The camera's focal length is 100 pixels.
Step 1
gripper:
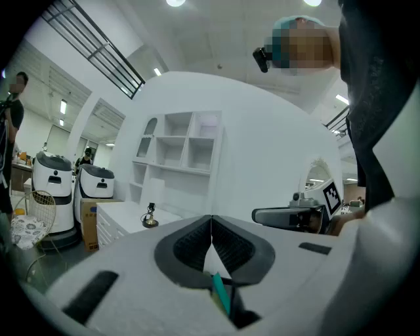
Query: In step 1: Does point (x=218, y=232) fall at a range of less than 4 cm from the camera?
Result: no
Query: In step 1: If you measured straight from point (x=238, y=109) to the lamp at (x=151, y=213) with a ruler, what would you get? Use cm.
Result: Estimated: 150.5 cm.
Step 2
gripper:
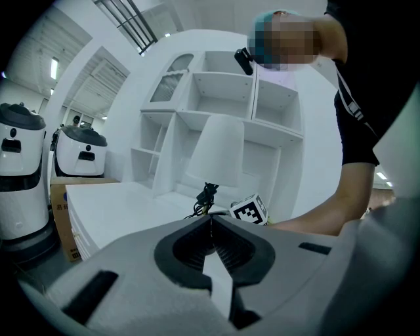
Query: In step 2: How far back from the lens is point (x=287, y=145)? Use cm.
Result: I'd estimate 51.5 cm.
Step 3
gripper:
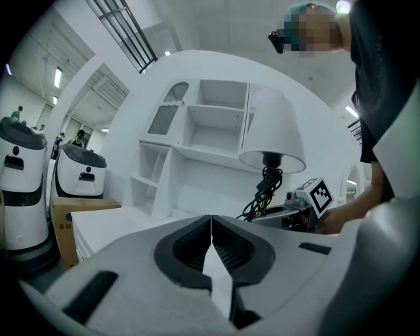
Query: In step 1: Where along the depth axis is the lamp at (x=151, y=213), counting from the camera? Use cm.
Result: Around 67.0 cm.
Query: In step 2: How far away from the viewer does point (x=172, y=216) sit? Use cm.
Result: Maybe 38.8 cm.
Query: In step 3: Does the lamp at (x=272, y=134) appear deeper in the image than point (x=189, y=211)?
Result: no
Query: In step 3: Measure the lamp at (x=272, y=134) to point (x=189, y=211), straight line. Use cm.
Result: 73.9 cm or so.
